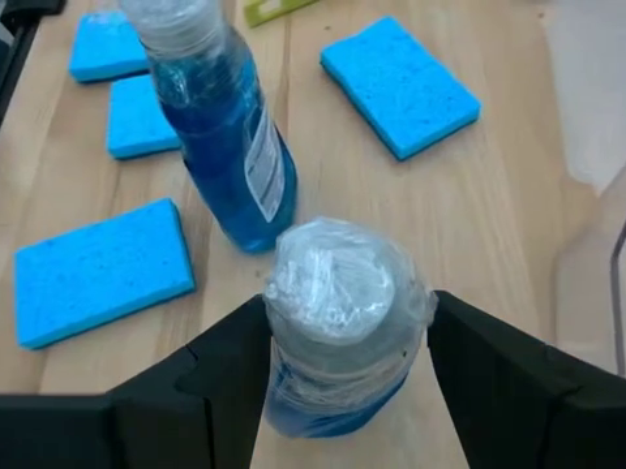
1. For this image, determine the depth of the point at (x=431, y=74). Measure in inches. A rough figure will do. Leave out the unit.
11
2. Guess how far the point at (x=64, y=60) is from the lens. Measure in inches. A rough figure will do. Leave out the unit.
14
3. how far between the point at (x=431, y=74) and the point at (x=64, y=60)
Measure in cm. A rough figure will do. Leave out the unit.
30
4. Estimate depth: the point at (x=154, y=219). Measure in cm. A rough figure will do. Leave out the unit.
26
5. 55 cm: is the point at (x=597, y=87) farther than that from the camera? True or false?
false
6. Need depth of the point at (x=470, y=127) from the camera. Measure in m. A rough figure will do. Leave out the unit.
0.28
